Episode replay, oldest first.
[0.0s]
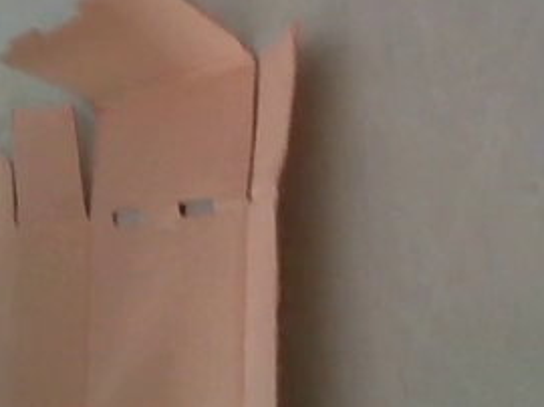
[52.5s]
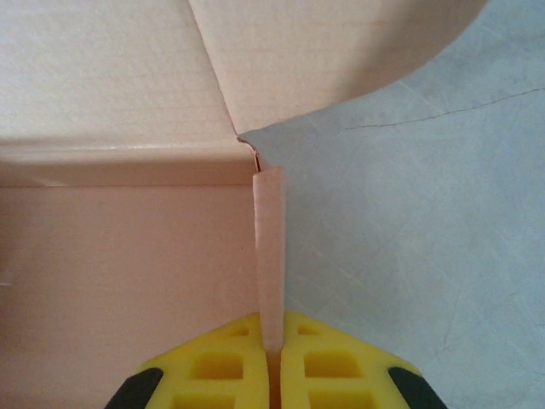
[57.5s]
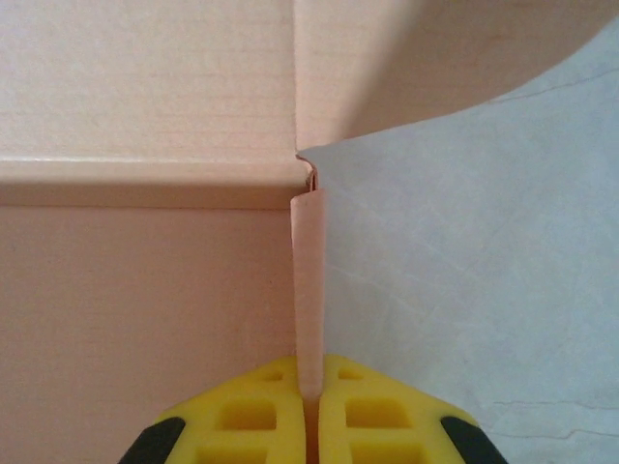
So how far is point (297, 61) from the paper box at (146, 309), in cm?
8.3
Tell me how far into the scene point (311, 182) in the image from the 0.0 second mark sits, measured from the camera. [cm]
21.9
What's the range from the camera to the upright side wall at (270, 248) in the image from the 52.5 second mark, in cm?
7.3
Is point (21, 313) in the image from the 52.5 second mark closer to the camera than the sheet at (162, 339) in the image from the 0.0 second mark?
yes
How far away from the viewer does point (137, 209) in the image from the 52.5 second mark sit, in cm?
11.5
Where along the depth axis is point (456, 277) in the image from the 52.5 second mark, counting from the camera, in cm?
10.6
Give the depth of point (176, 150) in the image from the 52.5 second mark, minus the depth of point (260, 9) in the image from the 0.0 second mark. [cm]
-13.3
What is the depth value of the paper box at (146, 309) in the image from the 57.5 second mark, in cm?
11.2
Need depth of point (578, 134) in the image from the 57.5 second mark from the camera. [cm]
11.2
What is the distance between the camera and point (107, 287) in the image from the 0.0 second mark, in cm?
29.9
